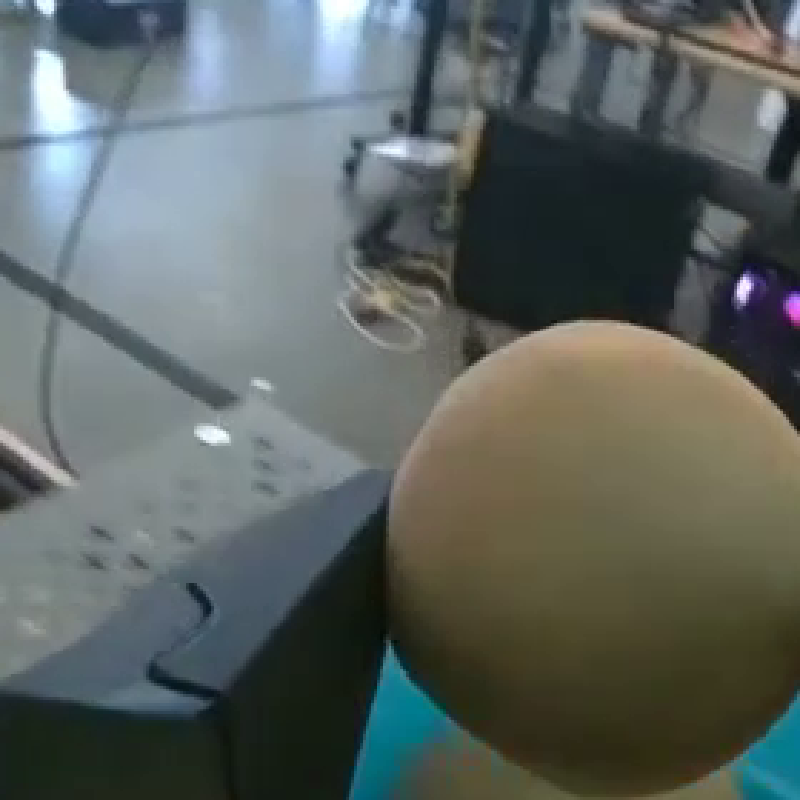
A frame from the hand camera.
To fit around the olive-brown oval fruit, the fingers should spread 0.04 meters.
